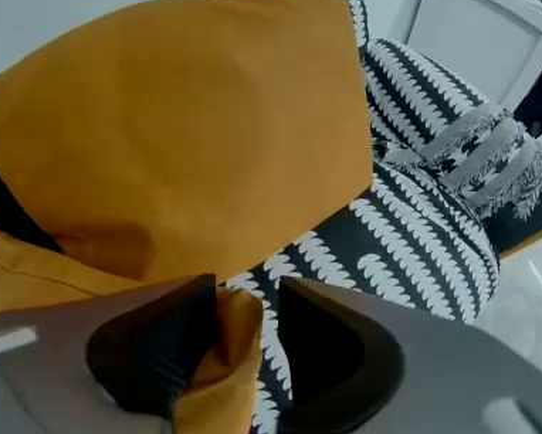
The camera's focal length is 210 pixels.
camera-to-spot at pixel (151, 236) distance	211 mm
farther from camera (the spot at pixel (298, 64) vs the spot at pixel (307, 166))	the spot at pixel (307, 166)
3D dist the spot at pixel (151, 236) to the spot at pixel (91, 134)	119 mm
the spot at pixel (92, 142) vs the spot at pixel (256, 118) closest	the spot at pixel (92, 142)
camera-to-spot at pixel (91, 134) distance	145 mm
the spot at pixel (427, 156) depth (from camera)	413 mm
